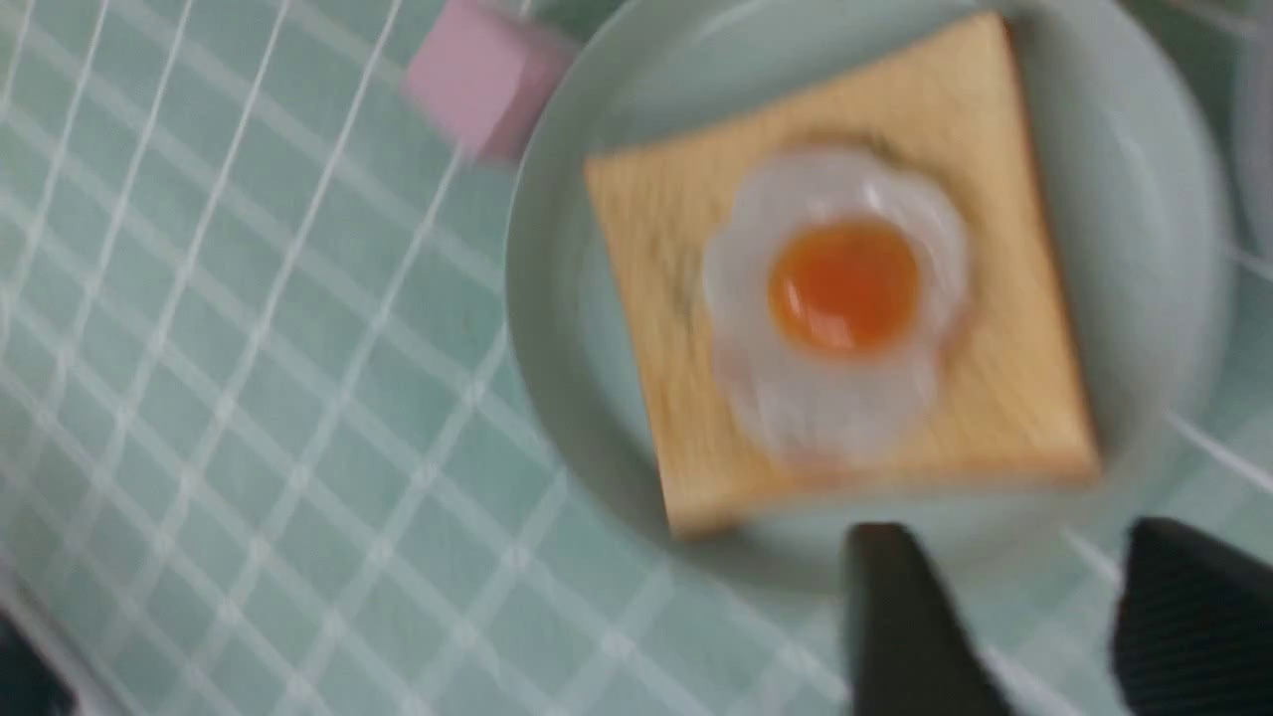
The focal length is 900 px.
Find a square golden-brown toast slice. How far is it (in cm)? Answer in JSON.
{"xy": [930, 102], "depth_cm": 21.0}
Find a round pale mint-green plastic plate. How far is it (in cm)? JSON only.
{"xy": [682, 63], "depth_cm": 25.6}
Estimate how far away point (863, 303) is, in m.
0.218
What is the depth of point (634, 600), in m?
0.301
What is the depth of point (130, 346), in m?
0.401
